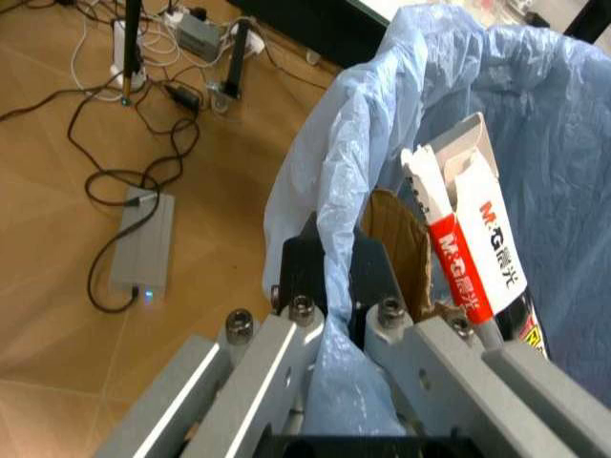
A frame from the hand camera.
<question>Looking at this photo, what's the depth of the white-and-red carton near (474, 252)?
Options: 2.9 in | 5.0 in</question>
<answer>5.0 in</answer>
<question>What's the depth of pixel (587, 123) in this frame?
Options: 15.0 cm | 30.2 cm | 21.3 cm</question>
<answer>15.0 cm</answer>
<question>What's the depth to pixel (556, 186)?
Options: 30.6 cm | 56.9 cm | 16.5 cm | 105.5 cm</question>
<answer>16.5 cm</answer>
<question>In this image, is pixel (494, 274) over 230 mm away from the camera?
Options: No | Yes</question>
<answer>No</answer>
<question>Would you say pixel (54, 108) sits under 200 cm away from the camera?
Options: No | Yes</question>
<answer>Yes</answer>
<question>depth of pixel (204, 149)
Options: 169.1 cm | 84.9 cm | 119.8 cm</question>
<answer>119.8 cm</answer>
